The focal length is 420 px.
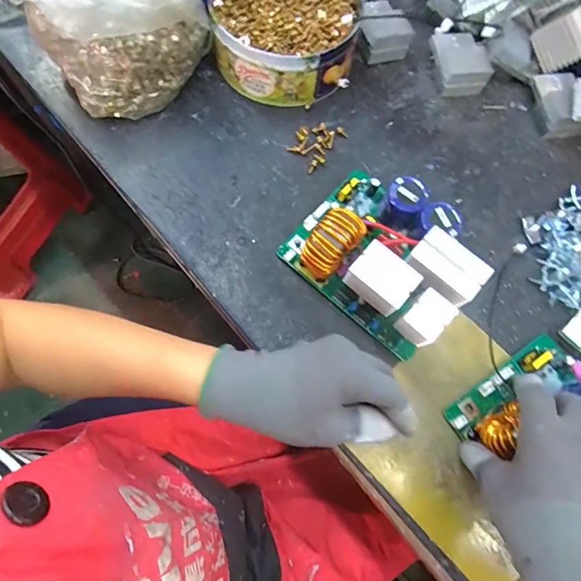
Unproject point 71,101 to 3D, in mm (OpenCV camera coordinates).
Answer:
(-224, -193, 427)

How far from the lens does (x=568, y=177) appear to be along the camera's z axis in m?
0.428

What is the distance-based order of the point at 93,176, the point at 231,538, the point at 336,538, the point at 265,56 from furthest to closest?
the point at 93,176
the point at 336,538
the point at 231,538
the point at 265,56

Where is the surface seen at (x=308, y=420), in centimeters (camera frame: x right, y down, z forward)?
(1.2, 8.3, 26.6)

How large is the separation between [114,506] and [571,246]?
432 mm

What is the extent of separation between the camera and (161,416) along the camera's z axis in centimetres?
46.2

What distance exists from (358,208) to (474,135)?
16.1 cm

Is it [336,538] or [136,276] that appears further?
[136,276]

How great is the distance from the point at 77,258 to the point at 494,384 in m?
1.151

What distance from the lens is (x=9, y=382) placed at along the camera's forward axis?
32.0 cm

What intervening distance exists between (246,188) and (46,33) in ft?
0.751

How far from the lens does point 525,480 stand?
0.826 ft

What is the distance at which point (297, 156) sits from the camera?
417 mm

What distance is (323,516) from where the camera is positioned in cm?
50.8

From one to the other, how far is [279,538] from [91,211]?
1.005 metres

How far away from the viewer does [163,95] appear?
16.57 inches

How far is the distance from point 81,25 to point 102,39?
0.78 inches

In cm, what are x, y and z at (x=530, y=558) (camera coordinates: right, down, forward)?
(13.2, 14.7, 22.9)

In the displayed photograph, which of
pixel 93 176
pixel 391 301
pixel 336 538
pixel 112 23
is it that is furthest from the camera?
pixel 93 176

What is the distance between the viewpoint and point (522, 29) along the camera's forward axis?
0.440 metres

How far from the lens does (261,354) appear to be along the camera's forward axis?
0.976ft

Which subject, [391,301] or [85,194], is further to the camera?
[85,194]

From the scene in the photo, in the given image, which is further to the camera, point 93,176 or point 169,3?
point 93,176
